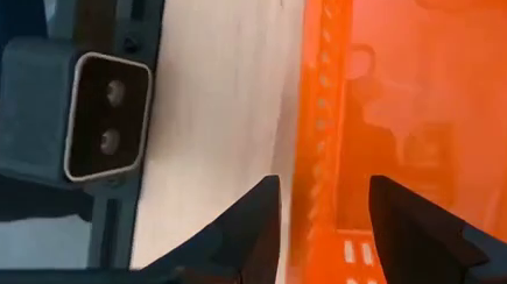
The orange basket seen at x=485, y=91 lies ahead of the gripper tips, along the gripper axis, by 6 centimeters.
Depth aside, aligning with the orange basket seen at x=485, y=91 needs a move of 7 centimeters right and 1 centimeter up.
